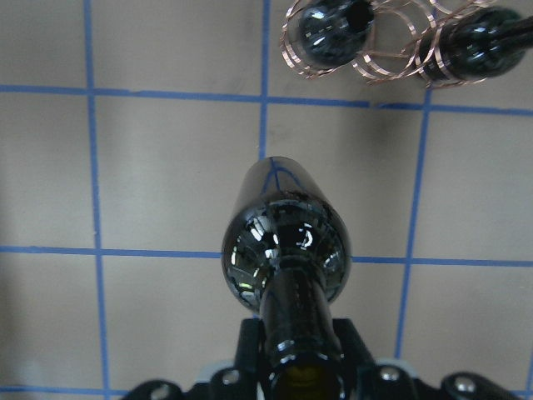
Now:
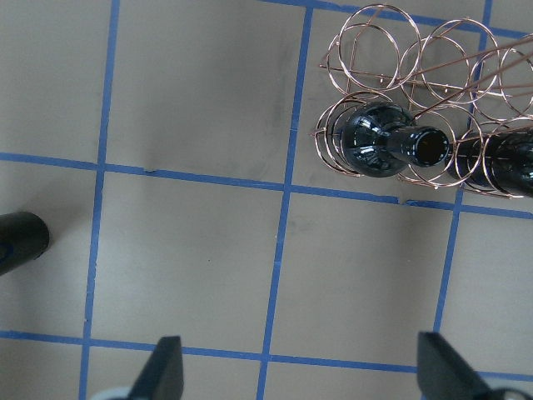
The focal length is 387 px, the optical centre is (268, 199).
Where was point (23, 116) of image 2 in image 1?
[15, 49]
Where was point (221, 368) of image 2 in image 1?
[218, 268]
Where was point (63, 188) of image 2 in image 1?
[60, 114]
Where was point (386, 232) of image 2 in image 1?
[360, 134]
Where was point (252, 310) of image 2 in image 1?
hidden
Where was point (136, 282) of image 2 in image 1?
[135, 196]
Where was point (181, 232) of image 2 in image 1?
[171, 148]
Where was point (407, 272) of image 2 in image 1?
[382, 171]
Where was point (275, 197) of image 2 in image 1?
[253, 108]
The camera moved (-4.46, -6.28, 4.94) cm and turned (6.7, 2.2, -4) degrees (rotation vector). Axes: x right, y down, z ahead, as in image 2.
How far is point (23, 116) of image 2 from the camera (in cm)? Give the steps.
In image 1: (15, 49)
Lens distortion: small
Corrected for the turn = (15, 49) rotated by (-6.7, -2.2, 4) degrees = (14, 79)
Parallax in y = 79 − 116 = -37 px
Pixels from centre = 79 − 199 = -120 px
Depth = (focal length × move down − pixels from centre × move ahead) ÷ parallax = (387 × (-6.28) − (-120) × 4.94) ÷ (-37) = (-2430.36 − (-592.8)) ÷ (-37) = -1837.56 ÷ (-37) = 49.7 cm
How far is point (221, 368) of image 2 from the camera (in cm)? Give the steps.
In image 1: (218, 268)
Lens distortion: small
Corrected for the turn = (218, 268) rotated by (-6.7, -2.2, 4) degrees = (195, 312)
Parallax in y = 312 − 368 = -56 px
Pixels from centre = 312 − 199 = 113 px
Depth = (focal length × move down − pixels from centre × move ahead) ÷ parallax = (387 × (-6.28) − 113 × 4.94) ÷ (-56) = (-2430.36 − 558.22) ÷ (-56) = -2988.58 ÷ (-56) = 53.4 cm
